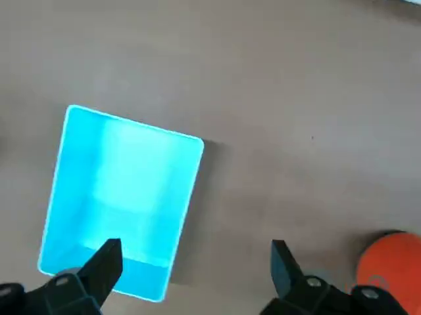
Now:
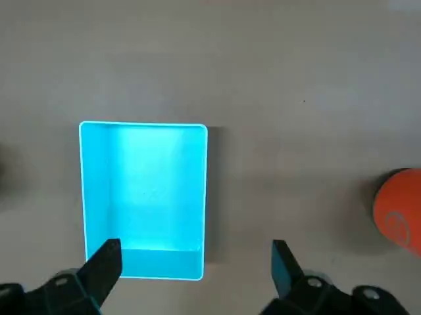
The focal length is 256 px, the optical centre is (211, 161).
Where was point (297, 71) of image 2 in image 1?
[311, 104]
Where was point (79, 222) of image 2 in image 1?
[46, 209]
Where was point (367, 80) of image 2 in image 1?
[381, 130]
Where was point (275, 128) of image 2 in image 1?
[275, 158]
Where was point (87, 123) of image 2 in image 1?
[77, 108]
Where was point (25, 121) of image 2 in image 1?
[14, 89]
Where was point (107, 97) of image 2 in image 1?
[107, 85]
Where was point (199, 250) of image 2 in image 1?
[167, 267]
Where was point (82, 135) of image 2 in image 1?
[69, 119]
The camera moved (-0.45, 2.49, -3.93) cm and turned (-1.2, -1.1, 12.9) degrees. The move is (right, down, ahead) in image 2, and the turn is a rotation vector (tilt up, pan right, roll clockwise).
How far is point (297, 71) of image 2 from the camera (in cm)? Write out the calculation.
In image 1: (311, 104)
Lens distortion: small
Without the rotation = (311, 104) rotated by (1.2, 1.1, -12.9) degrees = (301, 76)
Disparity in y = 76 - 71 = 5 px, too small to triangulate
Estimated depth ≈ 55.0 cm
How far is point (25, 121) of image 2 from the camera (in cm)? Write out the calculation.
In image 1: (14, 89)
Lens distortion: small
Without the rotation = (14, 89) rotated by (1.2, 1.1, -12.9) degrees = (9, 129)
Disparity in x = 9 - 25 = -16 px
Pixels from centre = 9 - 211 = -202 px
Depth = (focal length × move right - pixels from centre × move ahead) / disparity = (256 × (-0.45) - (-202) × (-3.93)) / (-16) = (-115.2 - 793.86) / (-16) = -909.06 / (-16) = 56.8 cm
